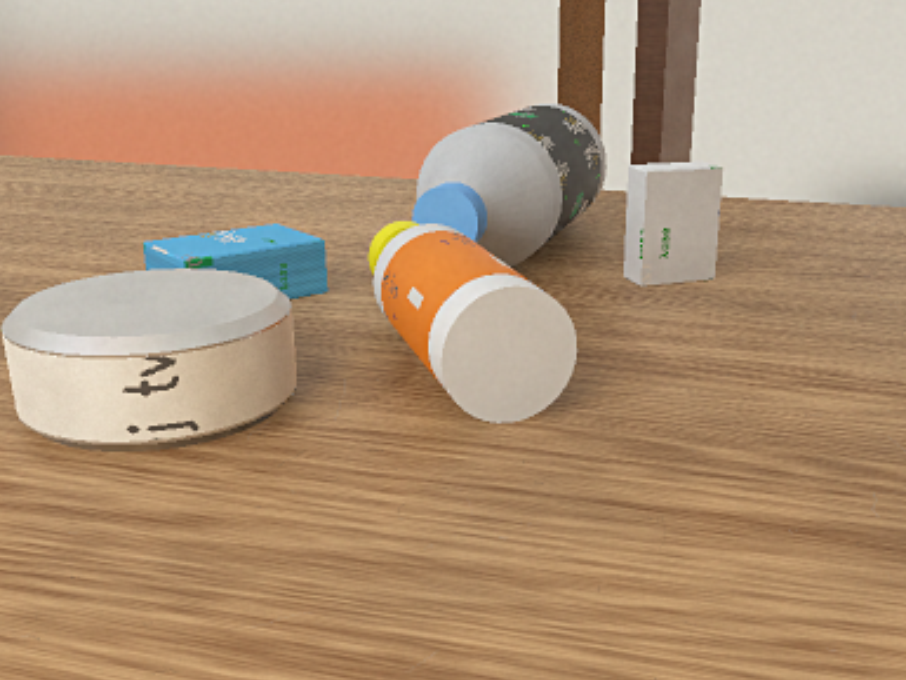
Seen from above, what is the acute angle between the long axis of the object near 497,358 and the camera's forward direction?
~16 deg
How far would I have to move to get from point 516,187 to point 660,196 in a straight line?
~0.065 m
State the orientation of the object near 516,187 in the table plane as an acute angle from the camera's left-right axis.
~70 deg
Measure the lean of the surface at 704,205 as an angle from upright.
~0 deg
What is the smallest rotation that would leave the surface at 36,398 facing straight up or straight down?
~90 deg
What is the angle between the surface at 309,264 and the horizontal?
~90 deg
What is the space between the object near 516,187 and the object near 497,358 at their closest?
~0.008 m
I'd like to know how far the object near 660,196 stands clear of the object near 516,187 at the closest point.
~0.033 m
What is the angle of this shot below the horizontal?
~18 deg
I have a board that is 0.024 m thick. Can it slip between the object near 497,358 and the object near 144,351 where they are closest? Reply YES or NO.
YES
